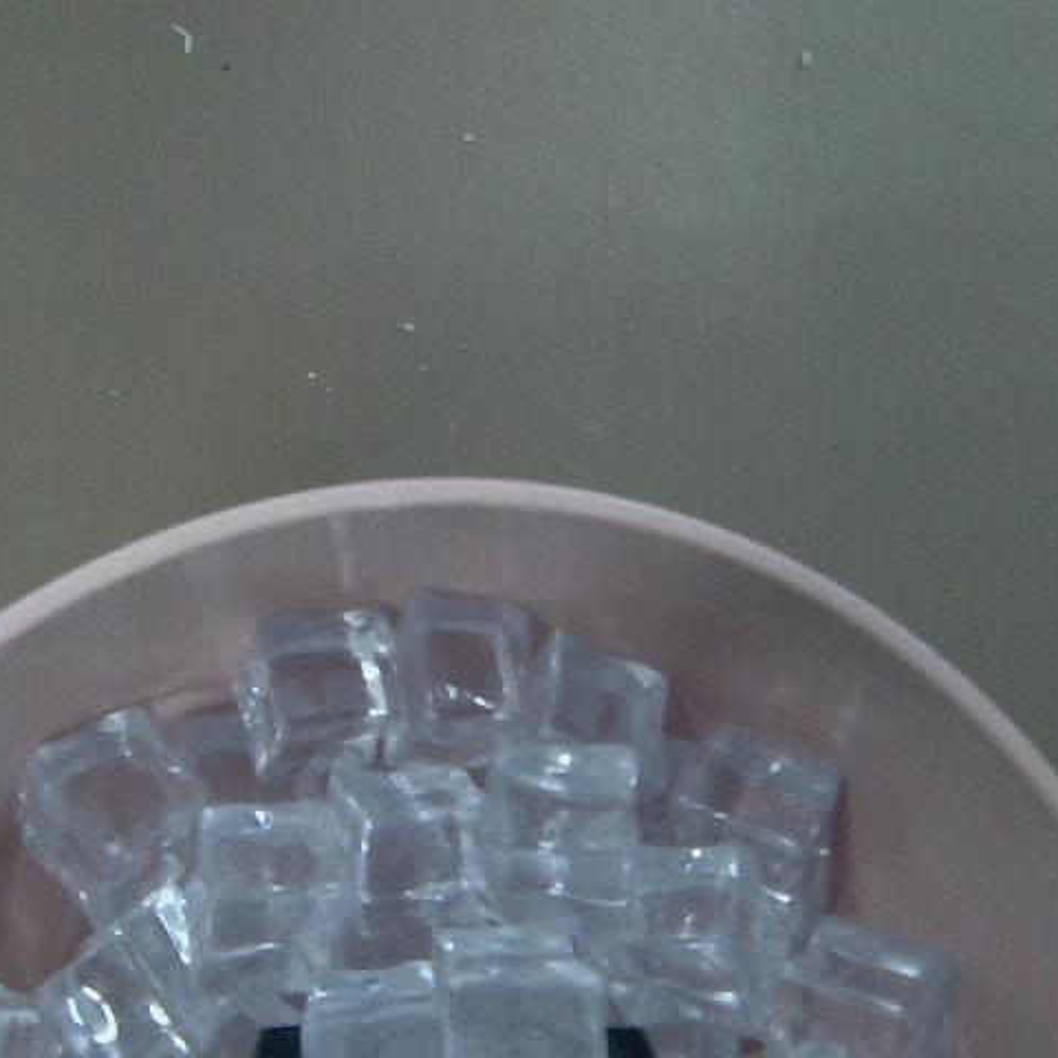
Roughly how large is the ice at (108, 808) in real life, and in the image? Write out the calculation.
Actual size ≈ 2.7 cm
Edge pixels: (57, 742), (165, 881)
Size in pixels = √((165 - 57)² + (881 - 742)²) = 176 px
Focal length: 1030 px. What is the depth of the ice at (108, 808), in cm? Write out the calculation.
Depth = focal length · actual size / size in pixels = 1030 · 2.7 / 176 = 15.8 cm
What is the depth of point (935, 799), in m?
0.148
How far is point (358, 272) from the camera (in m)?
0.237
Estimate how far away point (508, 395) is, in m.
0.237
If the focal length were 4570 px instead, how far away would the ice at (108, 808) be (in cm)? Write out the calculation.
Depth = focal length · actual size / size in pixels = 4570 · 2.7 / 176 = 70.1 cm
